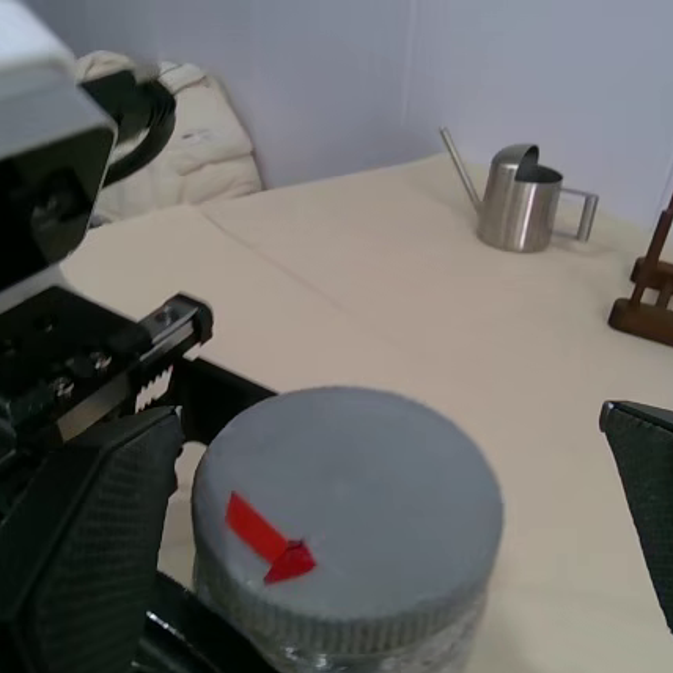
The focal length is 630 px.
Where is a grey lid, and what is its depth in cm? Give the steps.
Location: (367, 475)
Endpoints: (194, 520), (502, 520)
Size in the image = 502 − 194 = 308 px
Real size ≈ 5.2 cm
Depth = focal length × real size / size in the image = 630 × 5.2 / 308 = 10.6 cm
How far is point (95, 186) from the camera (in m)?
0.119
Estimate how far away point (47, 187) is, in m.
0.108
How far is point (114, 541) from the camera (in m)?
0.075
